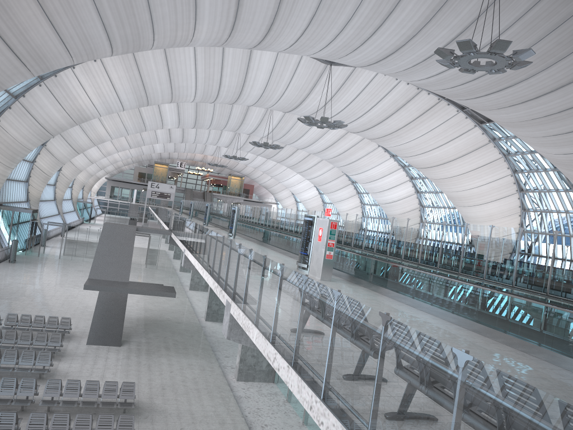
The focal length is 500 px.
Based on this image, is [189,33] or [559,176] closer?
[189,33]

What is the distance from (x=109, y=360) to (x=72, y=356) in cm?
141

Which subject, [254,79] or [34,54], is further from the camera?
[254,79]

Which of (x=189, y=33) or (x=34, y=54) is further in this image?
(x=189, y=33)

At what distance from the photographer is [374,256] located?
17.0 meters

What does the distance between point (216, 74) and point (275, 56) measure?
16.6ft

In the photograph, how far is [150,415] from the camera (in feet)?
50.3

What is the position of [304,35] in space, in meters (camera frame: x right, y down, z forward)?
(1.00, -9.81, 27.15)

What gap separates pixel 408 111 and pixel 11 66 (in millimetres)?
31885

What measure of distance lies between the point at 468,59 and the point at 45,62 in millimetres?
19598

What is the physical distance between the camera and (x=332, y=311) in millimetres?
4808

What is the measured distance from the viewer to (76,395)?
1485 centimetres

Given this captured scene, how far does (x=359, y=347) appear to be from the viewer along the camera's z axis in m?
4.15

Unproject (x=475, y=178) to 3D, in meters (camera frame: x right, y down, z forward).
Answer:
(18.76, -3.59, 49.30)

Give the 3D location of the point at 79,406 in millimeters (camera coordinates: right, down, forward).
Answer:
(-5997, 5542, 14392)

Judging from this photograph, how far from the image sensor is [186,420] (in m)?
15.4

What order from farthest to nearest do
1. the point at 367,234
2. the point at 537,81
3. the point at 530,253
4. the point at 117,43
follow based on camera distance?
1. the point at 537,81
2. the point at 117,43
3. the point at 367,234
4. the point at 530,253

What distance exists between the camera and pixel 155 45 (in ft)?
88.3

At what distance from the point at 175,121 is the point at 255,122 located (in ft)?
31.7

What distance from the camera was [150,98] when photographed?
42241 mm

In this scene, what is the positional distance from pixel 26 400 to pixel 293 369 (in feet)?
39.7

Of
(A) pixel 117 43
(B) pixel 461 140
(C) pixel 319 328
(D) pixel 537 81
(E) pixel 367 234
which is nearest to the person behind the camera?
(C) pixel 319 328

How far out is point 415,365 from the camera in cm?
334
